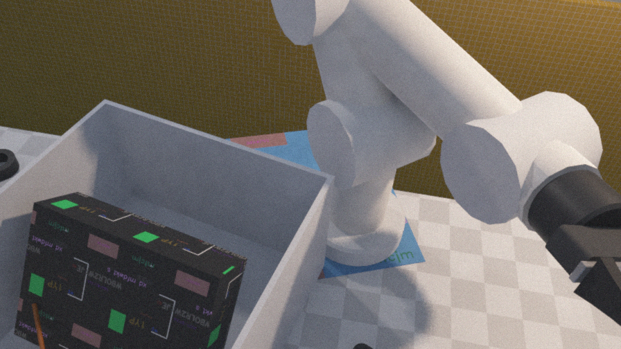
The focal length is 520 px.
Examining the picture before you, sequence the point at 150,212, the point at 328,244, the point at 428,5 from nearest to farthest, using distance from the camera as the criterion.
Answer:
the point at 328,244, the point at 150,212, the point at 428,5

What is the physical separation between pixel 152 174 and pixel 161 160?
0.139ft

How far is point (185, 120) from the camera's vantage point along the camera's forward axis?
1258 millimetres

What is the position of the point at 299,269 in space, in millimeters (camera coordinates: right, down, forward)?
(-12, 98, 538)

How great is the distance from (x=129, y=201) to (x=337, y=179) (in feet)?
1.068

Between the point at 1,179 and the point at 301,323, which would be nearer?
the point at 301,323

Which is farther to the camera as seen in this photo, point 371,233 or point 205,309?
point 371,233

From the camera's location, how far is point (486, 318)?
2.098ft

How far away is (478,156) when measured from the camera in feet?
1.588

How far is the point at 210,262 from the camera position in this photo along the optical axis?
1.628ft

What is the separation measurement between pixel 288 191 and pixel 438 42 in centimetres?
23.0

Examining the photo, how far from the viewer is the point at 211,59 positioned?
1117 millimetres

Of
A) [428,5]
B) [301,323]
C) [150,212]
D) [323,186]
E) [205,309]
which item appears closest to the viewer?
[205,309]

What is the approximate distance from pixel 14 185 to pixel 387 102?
39.7 centimetres

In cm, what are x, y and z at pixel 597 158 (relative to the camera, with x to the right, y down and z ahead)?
(27.4, -1.6, 49.6)

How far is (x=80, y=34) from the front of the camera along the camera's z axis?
1129 millimetres

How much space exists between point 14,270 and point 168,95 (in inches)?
27.69

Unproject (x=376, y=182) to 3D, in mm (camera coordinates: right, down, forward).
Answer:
(77, 9, 607)

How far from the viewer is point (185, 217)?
721 millimetres

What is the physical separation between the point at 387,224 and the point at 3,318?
468 mm

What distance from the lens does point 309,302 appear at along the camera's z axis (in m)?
0.643

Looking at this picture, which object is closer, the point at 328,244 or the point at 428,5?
the point at 328,244

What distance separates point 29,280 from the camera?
0.538m
